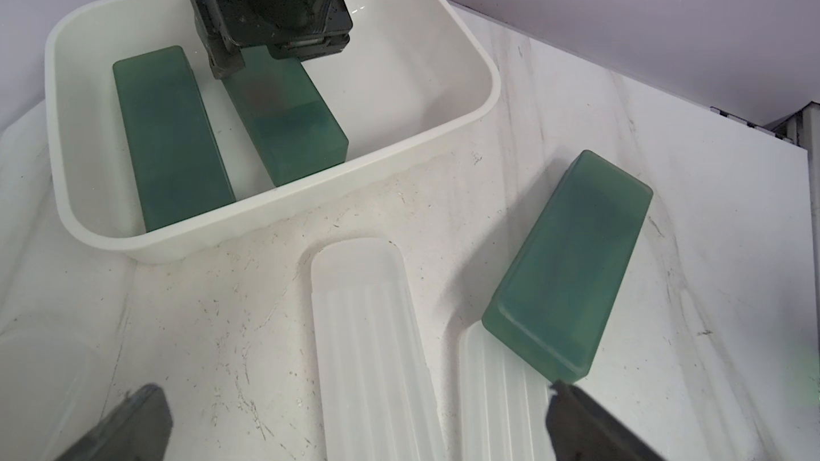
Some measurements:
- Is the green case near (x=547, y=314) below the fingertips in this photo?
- No
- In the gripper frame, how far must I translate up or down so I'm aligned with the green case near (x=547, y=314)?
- 10.2 cm down
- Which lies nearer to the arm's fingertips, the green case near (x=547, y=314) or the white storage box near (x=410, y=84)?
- The green case
